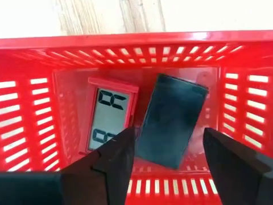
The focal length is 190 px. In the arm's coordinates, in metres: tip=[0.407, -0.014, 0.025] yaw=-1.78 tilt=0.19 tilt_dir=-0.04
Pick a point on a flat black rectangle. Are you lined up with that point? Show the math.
Flat black rectangle: at (170, 120)
Spot straight below the gripper: (169, 127)
Offset right in the picture: about 0.001 m
Offset up in the picture: about 0.004 m
Picture right, in the arm's axes = (cos(yaw), sin(yaw)) = (cos(-1.78), sin(-1.78)) = (-0.208, -0.978)
Picture up, in the arm's axes = (-sin(yaw), cos(yaw)) = (0.978, -0.208)
Move = offset right * picture right + offset up * picture up = 0.001 * (-0.208, -0.978) + 0.004 * (0.978, -0.208) = (0.004, -0.002) m
Goal = tip + move = (0.407, -0.014) + (0.004, -0.002) = (0.411, -0.016) m
Distance to move = sqrt(0.004^2 + (-0.002)^2) = 0.004 m
Lined up (within 0.02 m)? 0.004 < 0.02, so yes
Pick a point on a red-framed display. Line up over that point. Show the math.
Red-framed display: at (107, 116)
Spot straight below the gripper: (169, 127)
Offset right in the picture: about -0.043 m
Offset up in the picture: about 0.005 m
Picture right, in the arm's axes = (cos(yaw), sin(yaw)) = (cos(-1.78), sin(-1.78)) = (-0.208, -0.978)
Picture up, in the arm's axes = (-sin(yaw), cos(yaw)) = (0.978, -0.208)
Move = offset right * picture right + offset up * picture up = -0.043 * (-0.208, -0.978) + 0.005 * (0.978, -0.208) = (0.014, 0.041) m
Goal = tip + move = (0.407, -0.014) + (0.014, 0.041) = (0.421, 0.027) m
Distance to move = sqrt(0.014^2 + 0.041^2) = 0.043 m
Lined up before moving (within 0.02 m)? 0.043 >= 0.02, so no
